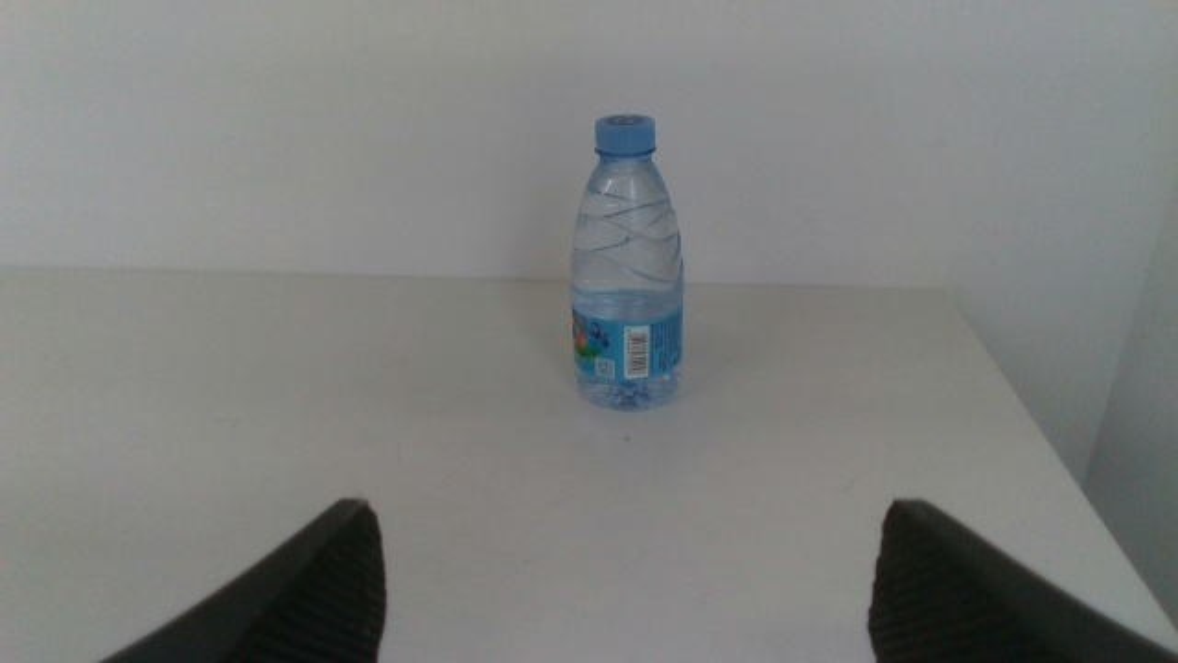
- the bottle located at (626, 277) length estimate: 17 cm
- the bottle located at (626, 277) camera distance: 46 cm
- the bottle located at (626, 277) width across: 6 cm
